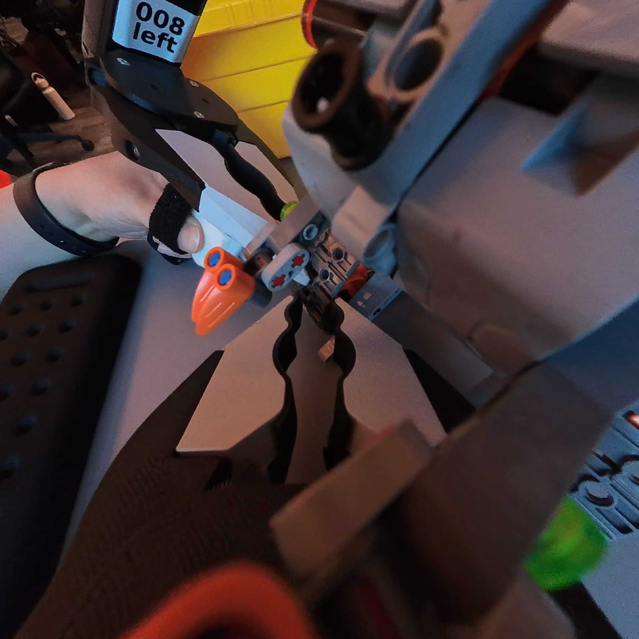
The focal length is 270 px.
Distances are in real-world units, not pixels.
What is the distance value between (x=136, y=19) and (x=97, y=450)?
23.6 centimetres

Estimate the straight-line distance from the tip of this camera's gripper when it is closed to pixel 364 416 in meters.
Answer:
0.092

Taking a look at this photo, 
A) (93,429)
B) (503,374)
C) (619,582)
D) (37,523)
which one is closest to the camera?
(503,374)

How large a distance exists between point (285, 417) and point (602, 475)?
0.319 feet

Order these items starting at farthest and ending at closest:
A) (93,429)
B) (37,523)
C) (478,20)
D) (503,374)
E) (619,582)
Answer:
(93,429) → (37,523) → (619,582) → (503,374) → (478,20)

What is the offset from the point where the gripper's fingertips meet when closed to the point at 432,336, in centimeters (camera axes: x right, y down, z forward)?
(7.1, 2.4, 1.2)

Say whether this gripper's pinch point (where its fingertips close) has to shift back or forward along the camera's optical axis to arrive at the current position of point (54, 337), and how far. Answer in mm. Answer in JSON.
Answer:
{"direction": "forward", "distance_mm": 26}

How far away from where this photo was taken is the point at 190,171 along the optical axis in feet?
0.408

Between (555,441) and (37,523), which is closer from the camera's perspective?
(555,441)

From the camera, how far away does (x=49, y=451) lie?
5.72 inches

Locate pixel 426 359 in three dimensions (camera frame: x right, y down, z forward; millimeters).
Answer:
(64, 24, 160)

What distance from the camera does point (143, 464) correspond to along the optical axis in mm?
61

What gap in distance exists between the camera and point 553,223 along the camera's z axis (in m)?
0.035

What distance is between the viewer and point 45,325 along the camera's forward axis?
0.185 metres

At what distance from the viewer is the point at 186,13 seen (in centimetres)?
14.5

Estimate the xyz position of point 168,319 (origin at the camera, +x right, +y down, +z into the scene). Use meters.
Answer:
(-0.113, 0.000, 0.200)

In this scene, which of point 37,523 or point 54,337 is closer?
point 37,523

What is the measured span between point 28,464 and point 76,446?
0.019 meters

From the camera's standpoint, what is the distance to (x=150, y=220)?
15.6 cm

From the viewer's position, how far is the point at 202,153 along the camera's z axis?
138mm

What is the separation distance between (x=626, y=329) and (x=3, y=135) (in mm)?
2801

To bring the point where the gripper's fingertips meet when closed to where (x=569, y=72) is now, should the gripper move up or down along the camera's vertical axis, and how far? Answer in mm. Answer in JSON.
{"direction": "up", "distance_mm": 19}

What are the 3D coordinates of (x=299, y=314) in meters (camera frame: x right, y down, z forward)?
(-0.010, -0.003, 0.128)

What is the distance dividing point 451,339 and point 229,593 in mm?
157

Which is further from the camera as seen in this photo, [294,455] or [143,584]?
[294,455]

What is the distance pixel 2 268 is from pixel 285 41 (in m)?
0.275

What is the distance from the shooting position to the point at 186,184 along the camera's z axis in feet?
0.411
